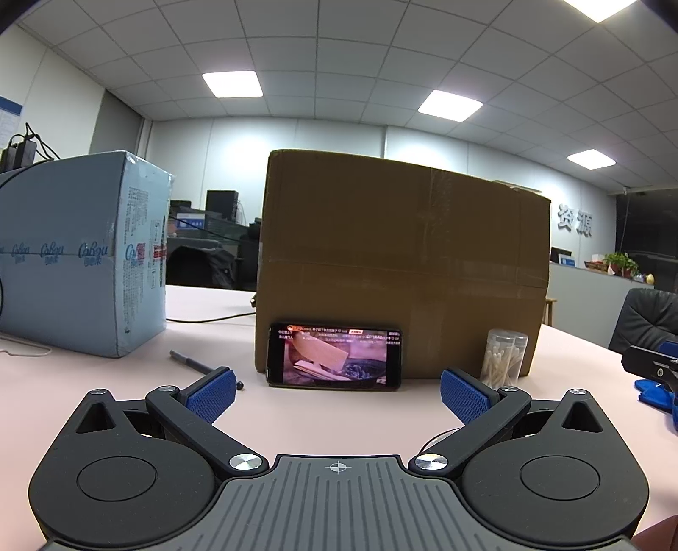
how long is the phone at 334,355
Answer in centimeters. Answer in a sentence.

Judging from the image, the phone at 334,355 is about 16.3 centimeters long.

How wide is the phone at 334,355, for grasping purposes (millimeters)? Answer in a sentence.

The phone at 334,355 is roughly 76 millimeters across.

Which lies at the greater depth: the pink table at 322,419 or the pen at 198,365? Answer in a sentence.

When the pink table at 322,419 and the pen at 198,365 are compared by camera distance, the farther is the pen.

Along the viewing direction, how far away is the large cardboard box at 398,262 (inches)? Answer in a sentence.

The z-distance from the camera to the large cardboard box at 398,262 is 15.4 inches.

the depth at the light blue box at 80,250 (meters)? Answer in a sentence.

The distance from the camera to the light blue box at 80,250 is 0.320 meters.

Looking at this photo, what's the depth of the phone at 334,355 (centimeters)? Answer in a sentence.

The phone at 334,355 sits 37.7 centimeters from the camera.

